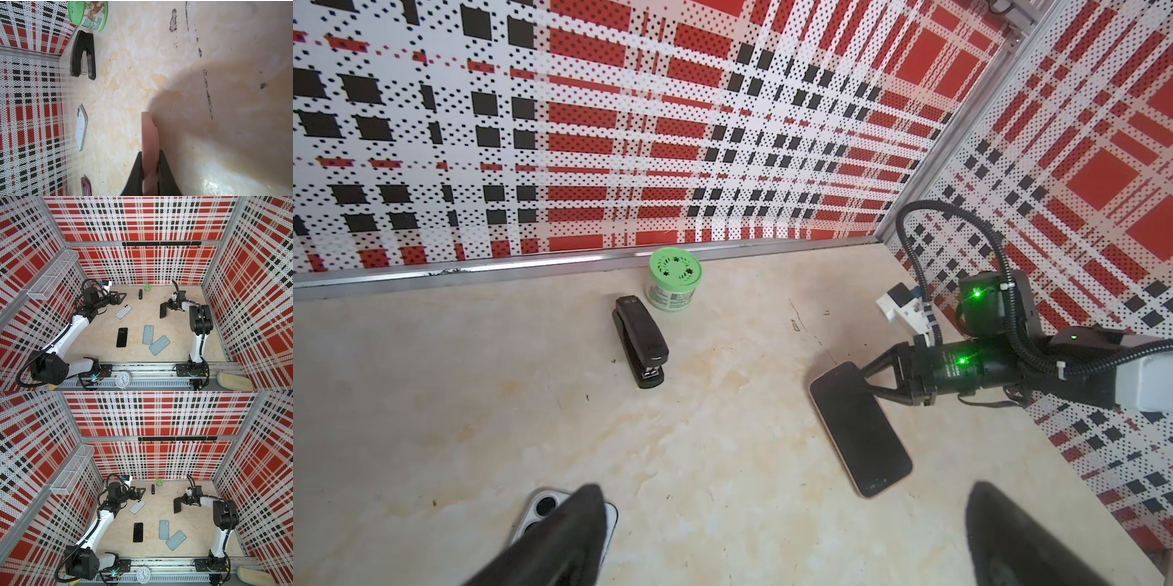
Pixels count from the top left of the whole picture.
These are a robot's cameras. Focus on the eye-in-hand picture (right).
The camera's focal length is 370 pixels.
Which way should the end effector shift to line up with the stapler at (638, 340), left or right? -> left
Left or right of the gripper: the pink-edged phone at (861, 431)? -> right
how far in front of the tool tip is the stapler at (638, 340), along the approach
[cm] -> 27.7 cm
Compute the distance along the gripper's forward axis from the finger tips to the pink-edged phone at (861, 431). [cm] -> 29.6 cm
